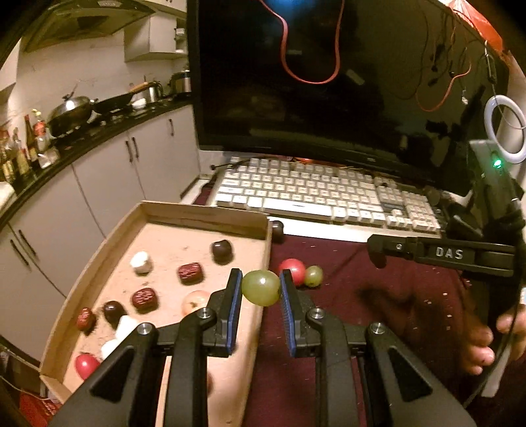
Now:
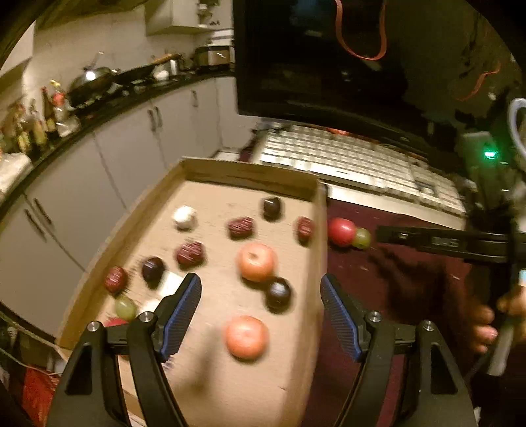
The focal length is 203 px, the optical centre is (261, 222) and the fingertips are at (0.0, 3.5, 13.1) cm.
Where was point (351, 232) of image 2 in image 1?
[299, 272]
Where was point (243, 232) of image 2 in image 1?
[191, 277]
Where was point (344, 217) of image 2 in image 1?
[295, 255]
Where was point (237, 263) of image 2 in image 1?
[182, 310]
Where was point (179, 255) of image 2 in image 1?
[133, 300]
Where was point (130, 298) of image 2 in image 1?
[97, 335]
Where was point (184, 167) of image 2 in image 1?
[143, 210]
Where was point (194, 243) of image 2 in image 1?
[146, 288]
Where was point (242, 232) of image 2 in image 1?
[189, 277]
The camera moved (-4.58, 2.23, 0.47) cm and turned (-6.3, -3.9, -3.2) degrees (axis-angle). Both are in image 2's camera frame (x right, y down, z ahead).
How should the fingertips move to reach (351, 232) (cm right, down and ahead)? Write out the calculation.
In image 1: (299, 272)
Lens distortion: too large to triangulate
Depth ~ 20.3 cm
Right of the camera ~ 9.7 cm
Down from the camera ~ 1.1 cm
From the fingertips = (right, down, depth) - fingertips = (9.7, 1.1, 20.3) - (0.0, 3.5, 13.1) = (9.7, -2.4, 7.2) cm
Between the fingers? no
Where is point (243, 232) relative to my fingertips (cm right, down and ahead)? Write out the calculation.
In image 1: (191, 277)
Lens distortion: too large to triangulate
Depth ~ 21.1 cm
Right of the camera = (x - centre x) * depth / focal length = (243 - 261) * 21.1 / 203 = -1.9 cm
Down from the camera = (y - centre y) * depth / focal length = (232 - 222) * 21.1 / 203 = 1.0 cm
From the fingertips = (right, down, depth) - fingertips = (-1.9, 1.0, 21.1) - (0.0, 3.5, 13.1) = (-1.9, -2.5, 8.0) cm
Between the fingers? no
